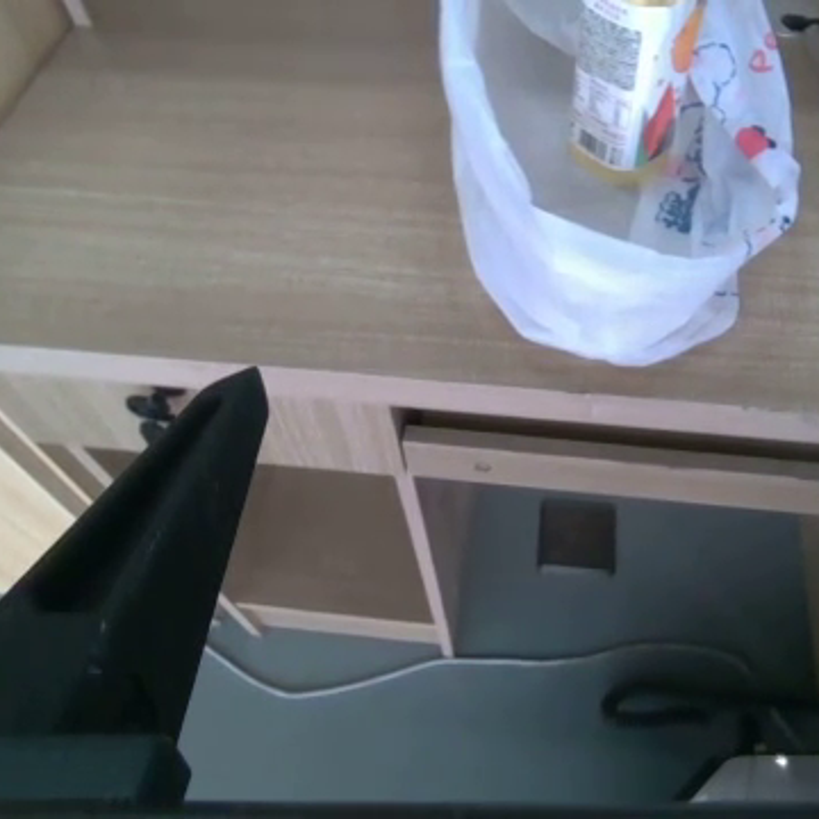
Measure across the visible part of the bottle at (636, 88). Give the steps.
Real size ~ 6.5 cm
Edge pixels: (576, 76), (681, 97)
Apparent size = sqrt((681 - 576)**2 + (97 - 76)**2) = 107 px
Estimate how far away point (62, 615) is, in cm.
7.9
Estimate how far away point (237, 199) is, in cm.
50.3
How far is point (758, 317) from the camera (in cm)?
44.5
